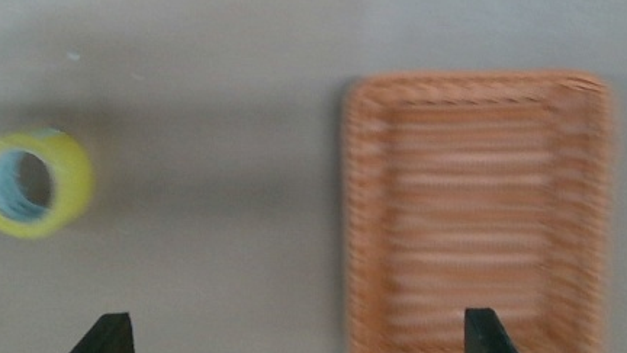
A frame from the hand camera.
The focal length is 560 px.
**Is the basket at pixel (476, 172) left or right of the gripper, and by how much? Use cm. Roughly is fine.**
16 centimeters to the right

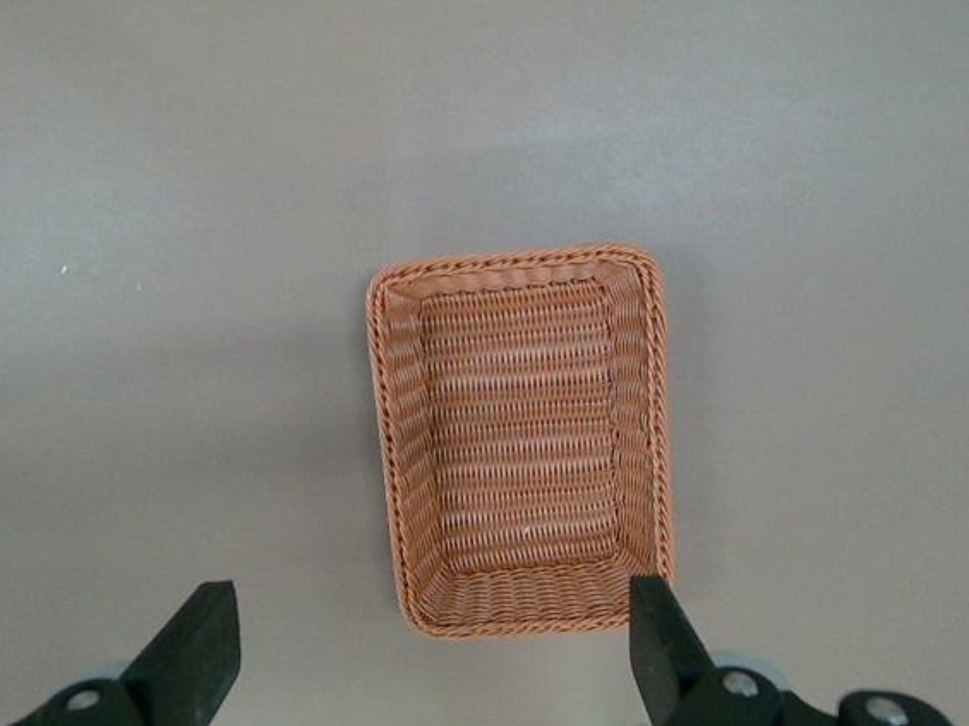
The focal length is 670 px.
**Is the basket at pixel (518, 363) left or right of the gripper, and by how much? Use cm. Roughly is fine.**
5 centimeters to the right

